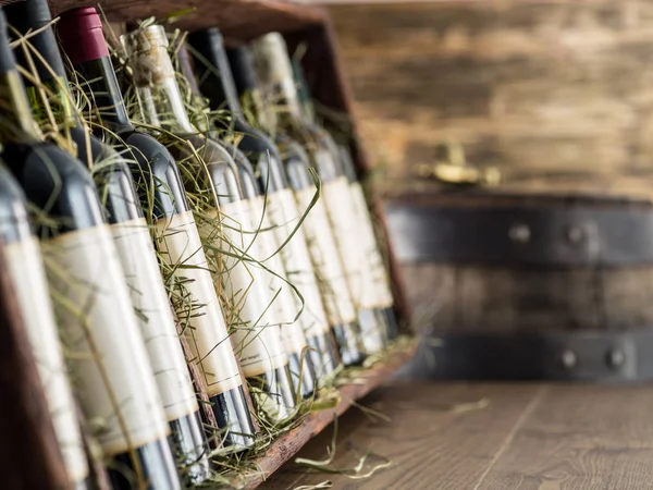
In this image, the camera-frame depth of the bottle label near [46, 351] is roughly 73.5 centimetres.
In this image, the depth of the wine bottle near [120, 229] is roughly 81.4 centimetres.
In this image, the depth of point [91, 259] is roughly 77.1 centimetres.
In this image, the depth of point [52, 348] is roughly 73.8 centimetres.
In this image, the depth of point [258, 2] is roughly 109.3 centimetres.
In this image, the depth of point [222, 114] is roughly 107.3 centimetres.
